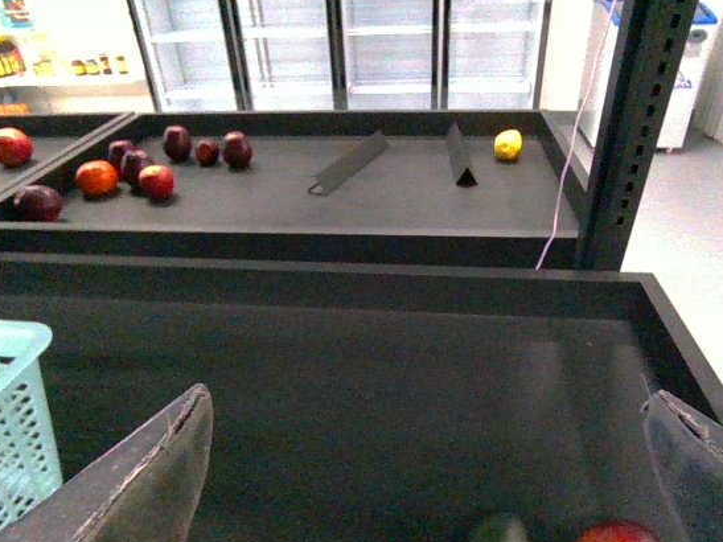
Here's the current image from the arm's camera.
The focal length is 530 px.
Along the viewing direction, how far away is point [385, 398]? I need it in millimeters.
653 millimeters.
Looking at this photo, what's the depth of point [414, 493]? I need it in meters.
0.532 meters.
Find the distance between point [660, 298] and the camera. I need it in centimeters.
70.3 centimeters.
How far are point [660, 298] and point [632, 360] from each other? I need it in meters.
0.095 meters.
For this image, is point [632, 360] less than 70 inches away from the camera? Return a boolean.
True
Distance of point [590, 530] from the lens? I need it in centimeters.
44.2 centimeters.
